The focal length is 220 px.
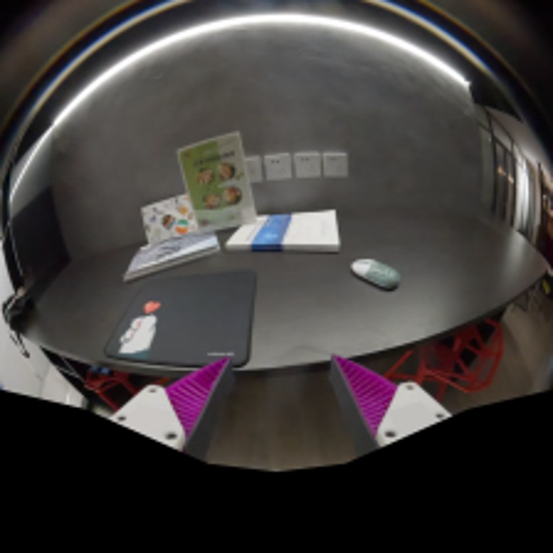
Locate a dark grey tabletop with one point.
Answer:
[309, 309]

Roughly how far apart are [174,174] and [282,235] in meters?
0.472

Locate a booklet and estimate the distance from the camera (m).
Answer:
[169, 253], 0.598 m

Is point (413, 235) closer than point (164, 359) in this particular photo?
No

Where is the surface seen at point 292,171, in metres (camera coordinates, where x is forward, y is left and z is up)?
(0.685, -0.054, 0.360)

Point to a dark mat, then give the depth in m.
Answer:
[178,317], 0.366 m

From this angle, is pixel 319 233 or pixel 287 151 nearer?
pixel 319 233

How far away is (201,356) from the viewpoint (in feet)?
0.947

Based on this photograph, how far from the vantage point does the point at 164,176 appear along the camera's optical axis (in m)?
0.652

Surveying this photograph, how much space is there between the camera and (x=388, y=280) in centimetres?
38.0

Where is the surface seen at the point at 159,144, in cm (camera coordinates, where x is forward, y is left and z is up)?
(58.3, 42.6, 47.6)

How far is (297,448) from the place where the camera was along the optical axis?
0.893 metres

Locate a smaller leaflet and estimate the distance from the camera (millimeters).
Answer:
[171,216], 700 millimeters

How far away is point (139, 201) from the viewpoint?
2.252 feet

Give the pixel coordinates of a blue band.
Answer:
[275,233]

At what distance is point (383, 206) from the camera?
0.760 meters

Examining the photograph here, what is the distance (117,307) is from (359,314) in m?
0.528

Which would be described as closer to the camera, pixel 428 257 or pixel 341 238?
pixel 428 257

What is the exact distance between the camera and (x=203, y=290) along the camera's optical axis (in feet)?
1.418

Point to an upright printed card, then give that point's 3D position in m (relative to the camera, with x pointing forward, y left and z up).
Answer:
(216, 178), at (0.616, 0.192, 0.306)

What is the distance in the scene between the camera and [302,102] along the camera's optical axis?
0.548m

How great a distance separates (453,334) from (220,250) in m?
0.603

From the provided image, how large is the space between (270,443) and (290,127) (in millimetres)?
1475
